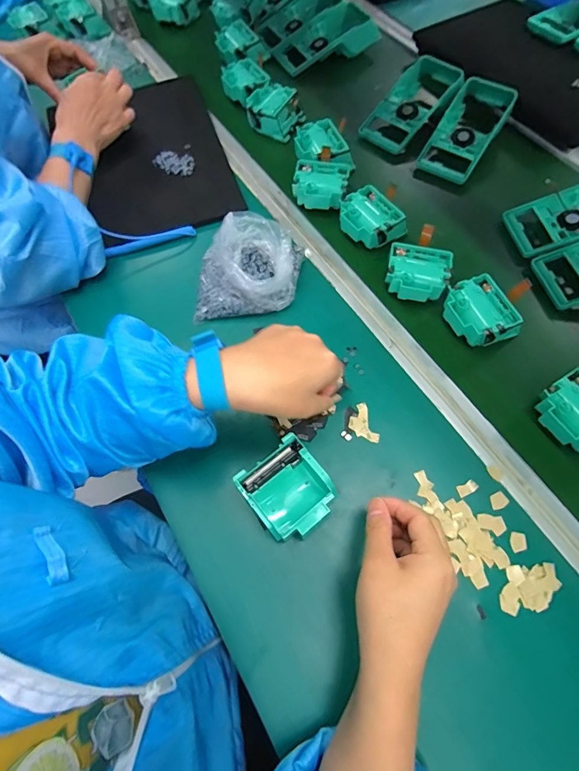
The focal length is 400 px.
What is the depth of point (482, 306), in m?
0.452
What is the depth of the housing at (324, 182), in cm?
56.8
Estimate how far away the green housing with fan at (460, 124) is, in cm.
61.5
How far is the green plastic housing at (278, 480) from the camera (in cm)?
38.9
